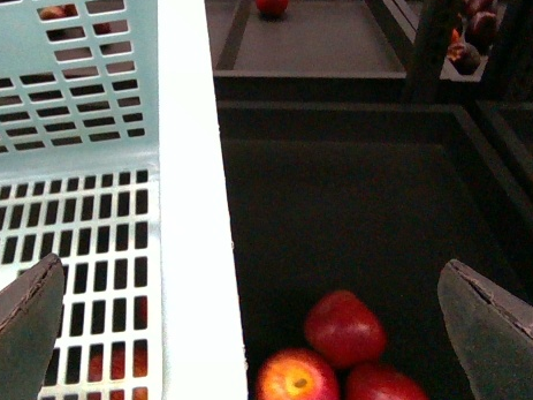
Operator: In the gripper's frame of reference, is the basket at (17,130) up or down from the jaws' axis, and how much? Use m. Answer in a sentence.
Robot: For the arm to point straight at the basket at (17,130), its up/down shift in the gripper's own frame is 0.071 m down.
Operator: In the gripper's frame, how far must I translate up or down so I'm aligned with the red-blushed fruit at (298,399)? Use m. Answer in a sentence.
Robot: For the arm to point straight at the red-blushed fruit at (298,399), its up/down shift in the tool frame is 0.284 m down.
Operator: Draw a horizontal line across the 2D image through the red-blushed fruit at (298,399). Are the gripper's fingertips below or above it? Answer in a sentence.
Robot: In the 2D image, the gripper's fingertips are above the red-blushed fruit at (298,399).
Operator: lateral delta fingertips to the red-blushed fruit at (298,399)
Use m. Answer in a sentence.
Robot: Relative to the jaws, the side-to-side position of the red-blushed fruit at (298,399) is 0.063 m right.
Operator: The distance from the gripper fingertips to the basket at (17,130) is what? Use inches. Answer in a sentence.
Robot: Measured at the fingertips, my distance to the basket at (17,130) is 11.1 in.
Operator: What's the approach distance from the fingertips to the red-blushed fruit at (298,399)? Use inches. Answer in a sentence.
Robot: To be level with the red-blushed fruit at (298,399), the gripper must still advance 6.2 in.
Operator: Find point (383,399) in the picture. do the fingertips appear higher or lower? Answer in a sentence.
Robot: The fingertips are higher in the picture.
